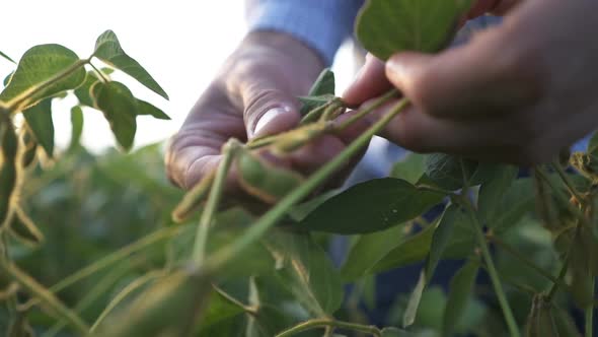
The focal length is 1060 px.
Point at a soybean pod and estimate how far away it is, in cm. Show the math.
Pixel: (265, 178)
Edges: (236, 163), (292, 190)
Size in pixels = √((292 - 236)² + (190 - 163)²) = 62 px
True size ≈ 3.7 cm
Distance from the camera = focal length · true size / size in pixels = 1060 · 3.7 / 62 = 63.3 cm
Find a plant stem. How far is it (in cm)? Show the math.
Pixel: (300, 192)
Edges: (207, 269), (407, 100)
Size in pixels = √((407 - 207)² + (269 - 100)²) = 262 px
True size ≈ 14.8 cm
Distance from the camera = focal length · true size / size in pixels = 1060 · 14.8 / 262 = 59.9 cm
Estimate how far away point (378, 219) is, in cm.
84.7
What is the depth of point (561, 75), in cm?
64.6
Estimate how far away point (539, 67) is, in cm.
63.1
